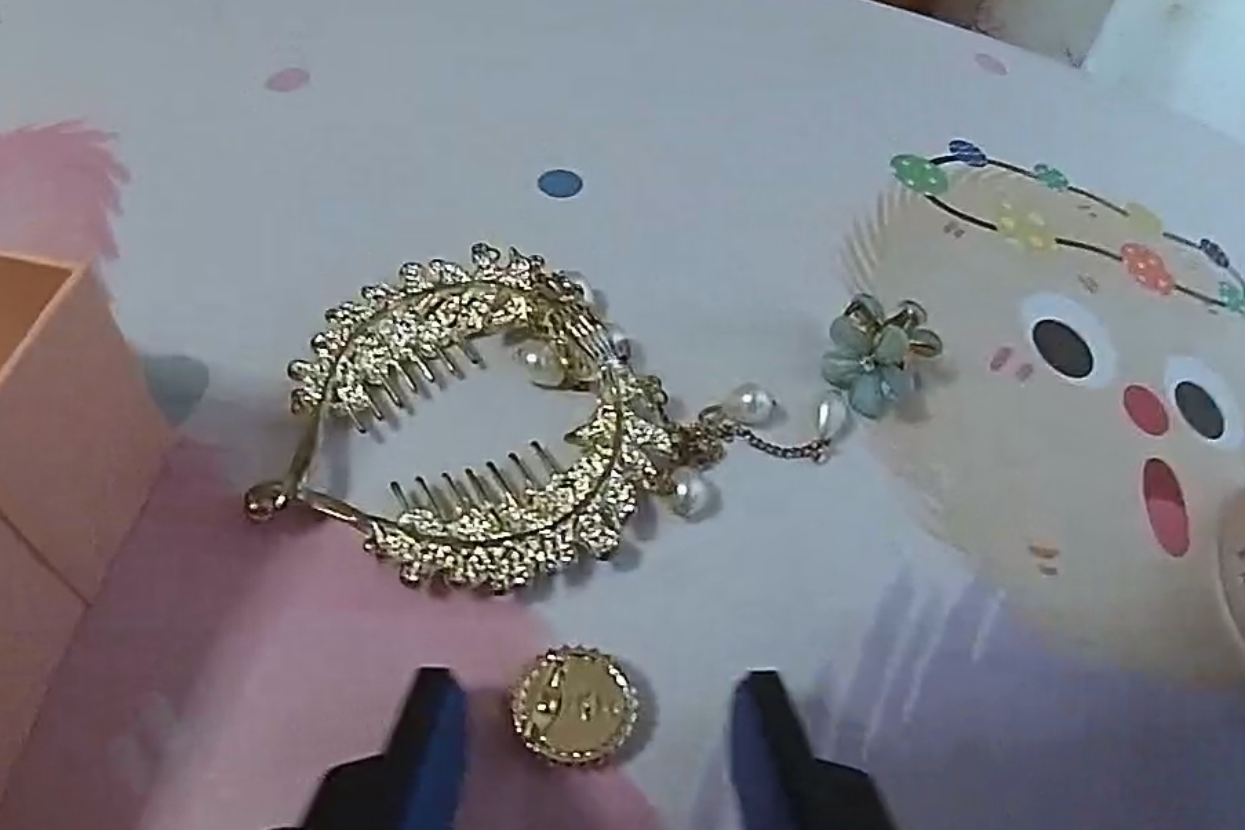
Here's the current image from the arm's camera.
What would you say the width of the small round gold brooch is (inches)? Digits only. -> 0.8
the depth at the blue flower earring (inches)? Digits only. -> 6.3
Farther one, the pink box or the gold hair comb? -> gold hair comb
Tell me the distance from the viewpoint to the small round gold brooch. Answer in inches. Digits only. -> 5.0
